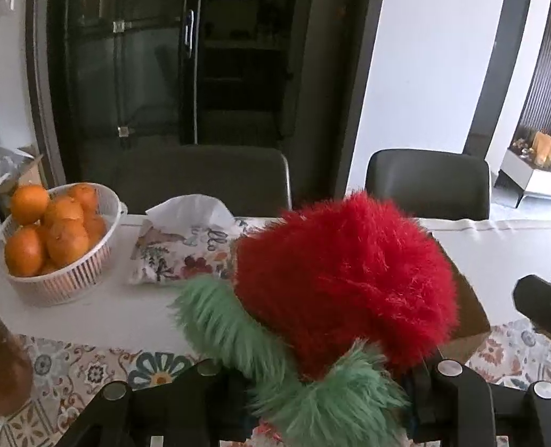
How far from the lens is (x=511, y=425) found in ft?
0.17

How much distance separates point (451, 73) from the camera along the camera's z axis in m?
1.22

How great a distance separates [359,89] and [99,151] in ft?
4.27

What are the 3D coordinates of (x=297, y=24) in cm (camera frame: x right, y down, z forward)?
(6.9, -92.1, 131.9)

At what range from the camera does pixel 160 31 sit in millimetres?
1182

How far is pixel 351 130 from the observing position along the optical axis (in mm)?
1395

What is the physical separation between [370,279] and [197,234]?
425 mm

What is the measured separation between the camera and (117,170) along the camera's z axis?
0.59 m

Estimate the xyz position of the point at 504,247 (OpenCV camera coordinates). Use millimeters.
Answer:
(498, 54, 589)

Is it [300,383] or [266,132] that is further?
[266,132]

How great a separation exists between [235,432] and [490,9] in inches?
66.39

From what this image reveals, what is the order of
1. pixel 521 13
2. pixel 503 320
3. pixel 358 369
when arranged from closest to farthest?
pixel 358 369, pixel 503 320, pixel 521 13

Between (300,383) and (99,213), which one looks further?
(99,213)

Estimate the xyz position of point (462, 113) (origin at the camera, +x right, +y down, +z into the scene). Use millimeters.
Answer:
(890, -549, 1341)

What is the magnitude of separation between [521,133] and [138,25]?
291.3 cm

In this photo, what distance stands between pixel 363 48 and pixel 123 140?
1189mm

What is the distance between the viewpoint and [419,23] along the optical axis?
3.566 feet

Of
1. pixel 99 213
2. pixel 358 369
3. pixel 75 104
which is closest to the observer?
pixel 358 369

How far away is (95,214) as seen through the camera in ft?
1.73

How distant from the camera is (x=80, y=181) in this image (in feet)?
5.17

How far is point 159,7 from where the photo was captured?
43.88 inches

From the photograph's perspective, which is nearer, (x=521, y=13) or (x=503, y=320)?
(x=503, y=320)

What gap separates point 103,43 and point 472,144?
3.27 m
